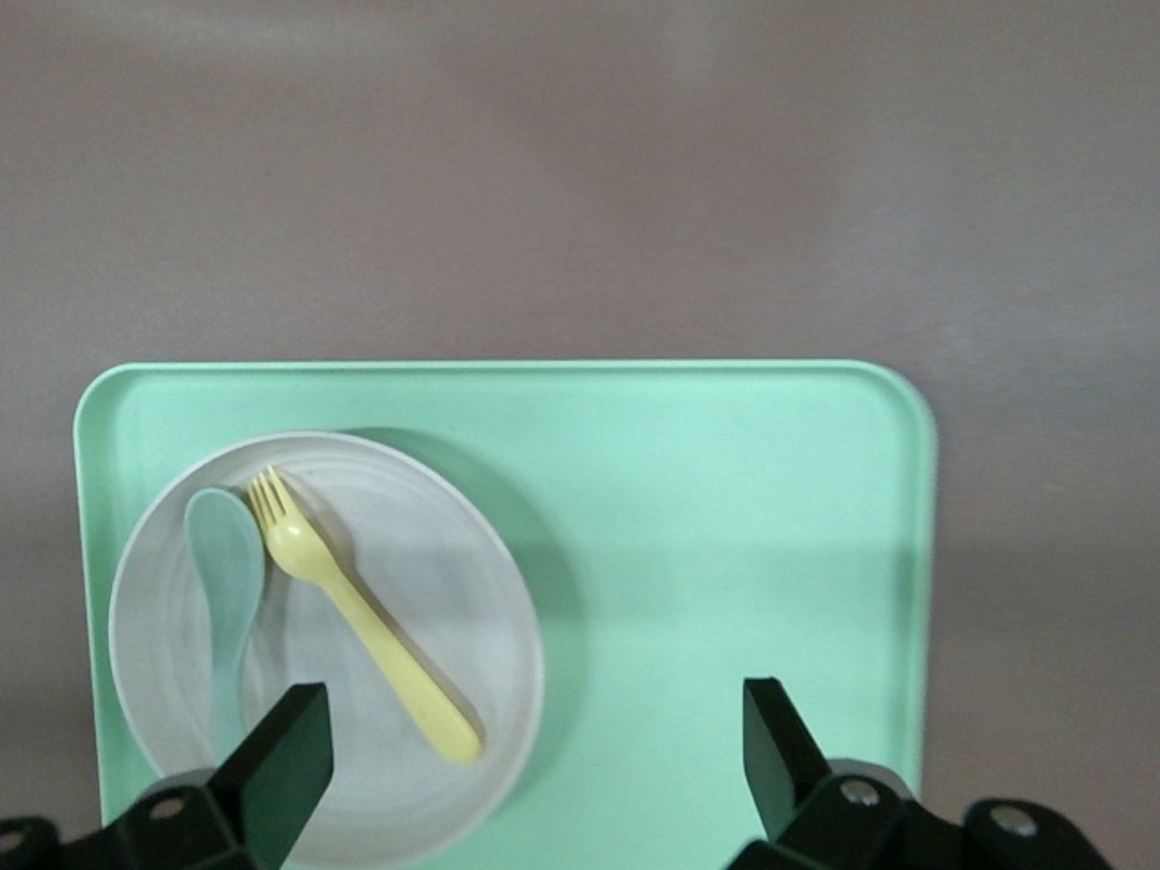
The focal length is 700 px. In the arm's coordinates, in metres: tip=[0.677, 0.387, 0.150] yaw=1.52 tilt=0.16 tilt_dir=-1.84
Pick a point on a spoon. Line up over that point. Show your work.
Spoon: pixel (223, 580)
Going straight down, the gripper lands at: (607, 547)
Error right in the picture ≈ -0.168 m
Error up in the picture ≈ -0.015 m
Picture right, in the arm's axes = (cos(yaw), sin(yaw)) = (cos(1.52), sin(1.52)) = (0.051, 0.999)
Picture up, in the arm's axes = (-sin(yaw), cos(yaw)) = (-0.999, 0.051)
Move = error right × picture right + error up × picture up = -0.168 × (0.051, 0.999) + (-0.015) × (-0.999, 0.051) = (0.006, -0.169) m
New position = tip + move = (0.677, 0.387) + (0.006, -0.169) = (0.683, 0.218) m
Distance to move = √(0.006² + (-0.169)²) = 0.169 m
Lined up before the move (within 0.02 m)? 0.169 ≥ 0.02, so no
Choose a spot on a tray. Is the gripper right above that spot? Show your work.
Tray: pixel (725, 546)
Going straight down, the gripper lands at: (607, 547)
Error right in the picture ≈ 0.051 m
Error up in the picture ≈ 0.002 m
Picture right, in the arm's axes = (cos(yaw), sin(yaw)) = (cos(1.52), sin(1.52)) = (0.051, 0.999)
Picture up, in the arm's axes = (-sin(yaw), cos(yaw)) = (-0.999, 0.051)
Move = error right × picture right + error up × picture up = 0.051 × (0.051, 0.999) + 0.002 × (-0.999, 0.051) = (0.001, 0.051) m
New position = tip + move = (0.677, 0.387) + (0.001, 0.051) = (0.678, 0.438) m
Distance to move = √(0.001² + 0.051²) = 0.051 m
Lined up (within 0.02 m)? 0.051 ≥ 0.02, so no
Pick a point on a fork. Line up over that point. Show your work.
Fork: pixel (365, 635)
Going straight down, the gripper lands at: (607, 547)
Error right in the picture ≈ -0.109 m
Error up in the picture ≈ -0.041 m
Picture right, in the arm's axes = (cos(yaw), sin(yaw)) = (cos(1.52), sin(1.52)) = (0.051, 0.999)
Picture up, in the arm's axes = (-sin(yaw), cos(yaw)) = (-0.999, 0.051)
Move = error right × picture right + error up × picture up = -0.109 × (0.051, 0.999) + (-0.041) × (-0.999, 0.051) = (0.035, -0.111) m
New position = tip + move = (0.677, 0.387) + (0.035, -0.111) = (0.712, 0.276) m
Distance to move = √(0.035² + (-0.111)²) = 0.116 m
Lined up before the move (within 0.02 m)? 0.116 ≥ 0.02, so no
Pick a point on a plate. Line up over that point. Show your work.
Plate: pixel (419, 580)
Going straight down, the gripper lands at: (607, 547)
Error right in the picture ≈ -0.084 m
Error up in the picture ≈ -0.016 m
Picture right, in the arm's axes = (cos(yaw), sin(yaw)) = (cos(1.52), sin(1.52)) = (0.051, 0.999)
Picture up, in the arm's axes = (-sin(yaw), cos(yaw)) = (-0.999, 0.051)
Move = error right × picture right + error up × picture up = -0.084 × (0.051, 0.999) + (-0.016) × (-0.999, 0.051) = (0.012, -0.085) m
New position = tip + move = (0.677, 0.387) + (0.012, -0.085) = (0.689, 0.302) m
Distance to move = √(0.012² + (-0.085)²) = 0.086 m
Lined up before the move (within 0.02 m)? 0.086 ≥ 0.02, so no
